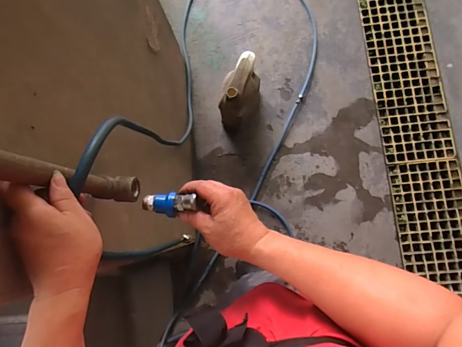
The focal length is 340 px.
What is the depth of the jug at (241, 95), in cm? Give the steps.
Edge pixels: (248, 50), (231, 131)
Actual size ≈ 31.3 cm
Size in the image = √((248 - 231)² + (131 - 50)²) = 83 px
Distance from the camera = focal length · actual size / size in the image = 340 · 31.3 / 83 = 128.2 cm
